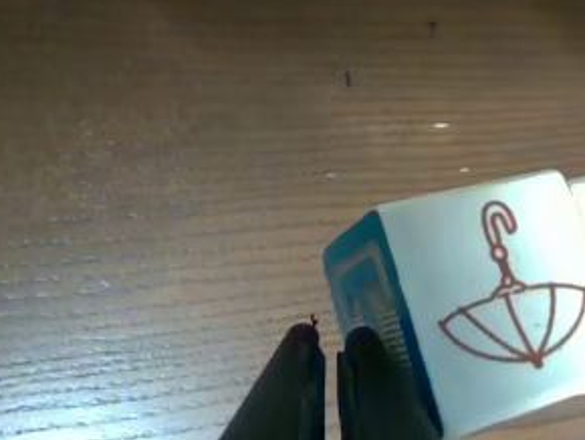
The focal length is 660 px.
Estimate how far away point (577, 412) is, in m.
0.247
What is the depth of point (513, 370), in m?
0.086
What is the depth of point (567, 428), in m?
0.245
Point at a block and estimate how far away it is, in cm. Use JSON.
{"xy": [462, 269], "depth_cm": 9.0}
